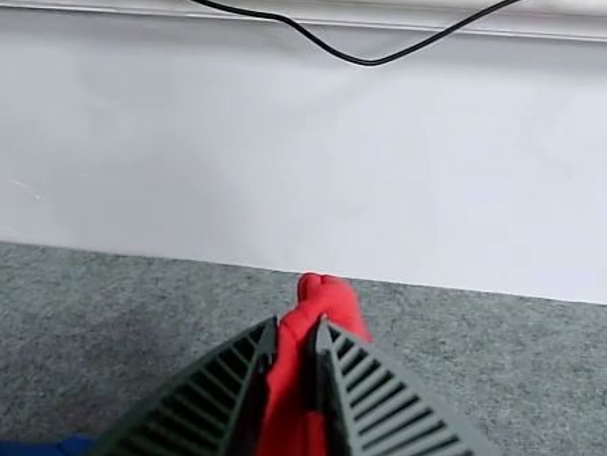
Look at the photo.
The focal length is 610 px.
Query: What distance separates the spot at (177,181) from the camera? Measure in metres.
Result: About 0.493m from the camera.
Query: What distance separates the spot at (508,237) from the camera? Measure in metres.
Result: About 0.472m from the camera.
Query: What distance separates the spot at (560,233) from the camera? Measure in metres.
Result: About 0.461m from the camera.
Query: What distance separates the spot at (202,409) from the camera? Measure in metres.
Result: About 0.104m from the camera.
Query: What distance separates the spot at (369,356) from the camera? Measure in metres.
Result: About 0.114m from the camera.
